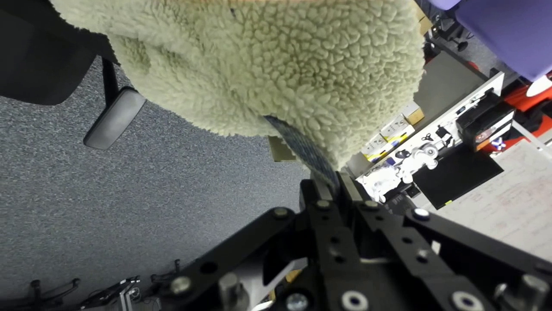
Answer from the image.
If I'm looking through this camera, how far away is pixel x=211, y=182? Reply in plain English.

Somewhere near 263 centimeters.

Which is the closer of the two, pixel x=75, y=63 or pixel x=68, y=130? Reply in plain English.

The nearer one is pixel x=75, y=63.

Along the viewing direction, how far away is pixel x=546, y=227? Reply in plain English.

Roughly 270 centimeters from the viewpoint.

